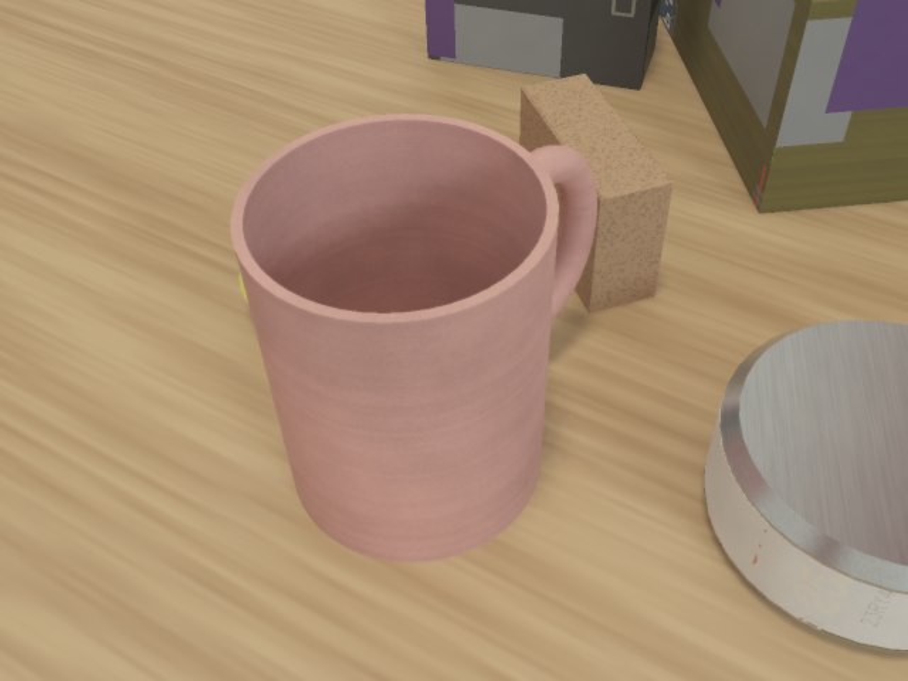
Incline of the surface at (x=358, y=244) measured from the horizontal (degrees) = 90
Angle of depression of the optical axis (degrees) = 46
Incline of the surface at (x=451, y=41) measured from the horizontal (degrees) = 90
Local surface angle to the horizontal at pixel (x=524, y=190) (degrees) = 90
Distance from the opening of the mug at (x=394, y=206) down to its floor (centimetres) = 8.7
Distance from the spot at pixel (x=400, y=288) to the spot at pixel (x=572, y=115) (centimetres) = 8.5
